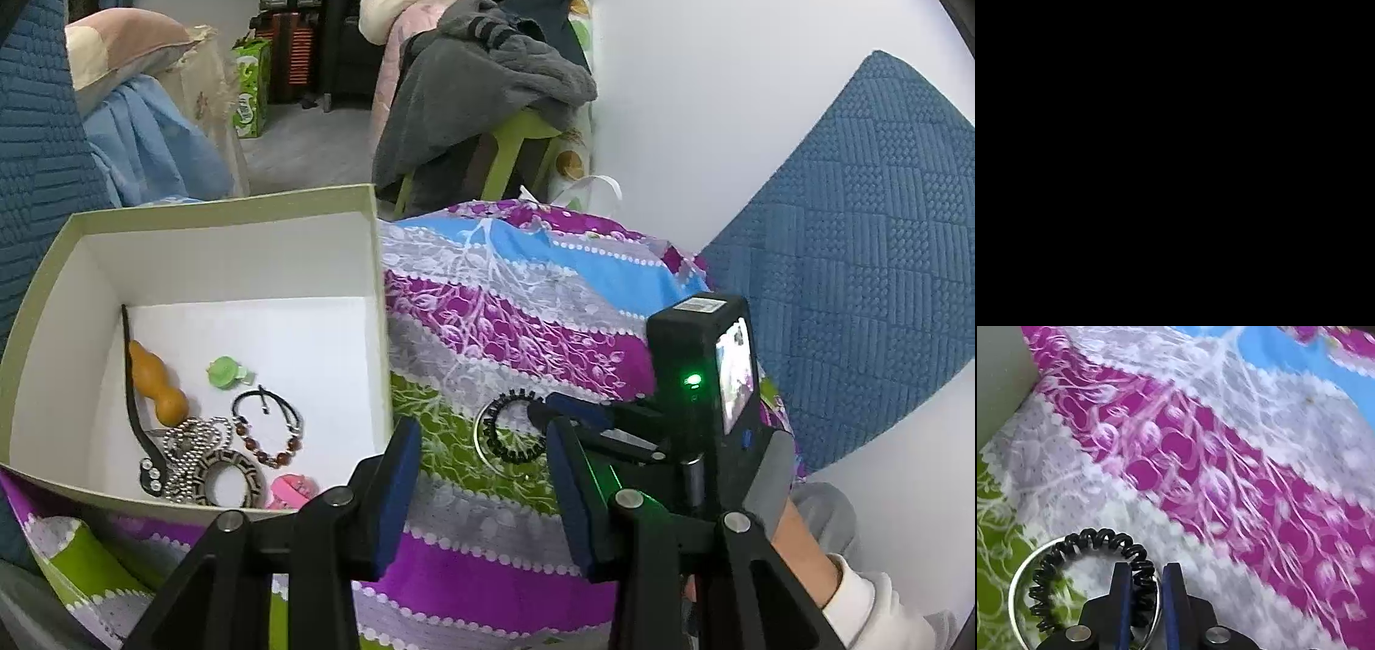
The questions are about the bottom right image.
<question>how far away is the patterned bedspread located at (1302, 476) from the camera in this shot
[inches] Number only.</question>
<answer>6</answer>
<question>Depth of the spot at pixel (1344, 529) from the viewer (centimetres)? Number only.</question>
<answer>14</answer>
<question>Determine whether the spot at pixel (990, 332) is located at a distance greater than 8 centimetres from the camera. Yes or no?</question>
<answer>Yes.</answer>
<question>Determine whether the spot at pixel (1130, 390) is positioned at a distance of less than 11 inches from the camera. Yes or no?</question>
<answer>Yes.</answer>
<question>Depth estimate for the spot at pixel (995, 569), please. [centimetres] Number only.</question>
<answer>12</answer>
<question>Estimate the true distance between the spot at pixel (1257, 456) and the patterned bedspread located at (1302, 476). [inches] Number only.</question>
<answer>1</answer>
